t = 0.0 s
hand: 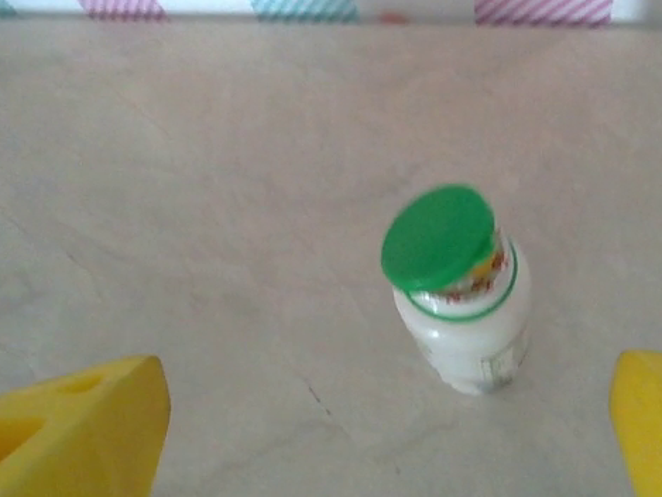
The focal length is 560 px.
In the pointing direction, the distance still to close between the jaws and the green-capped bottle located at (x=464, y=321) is 2.9 inches.
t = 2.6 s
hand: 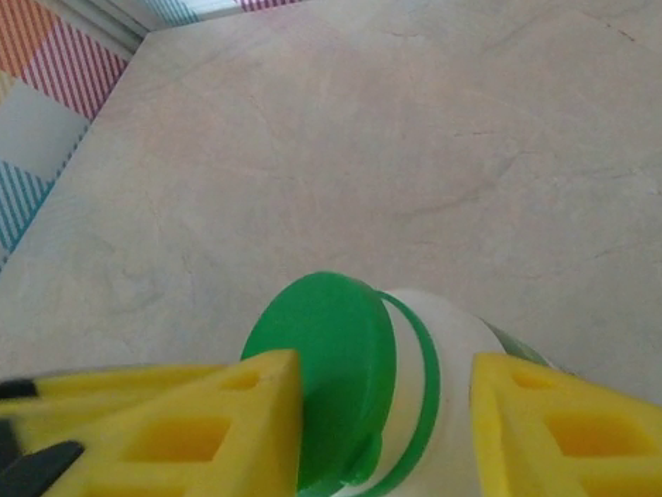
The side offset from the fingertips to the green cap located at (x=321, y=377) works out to 0.4 inches to the left.
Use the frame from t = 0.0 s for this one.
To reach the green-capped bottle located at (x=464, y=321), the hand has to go right.
